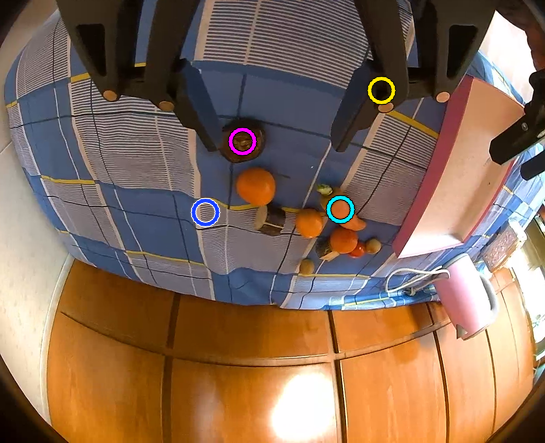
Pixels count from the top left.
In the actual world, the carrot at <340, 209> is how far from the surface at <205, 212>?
16.2 centimetres
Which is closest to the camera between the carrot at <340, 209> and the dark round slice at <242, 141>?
The dark round slice
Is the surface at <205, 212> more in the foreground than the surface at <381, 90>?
No
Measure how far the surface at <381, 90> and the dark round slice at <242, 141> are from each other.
12.9 centimetres
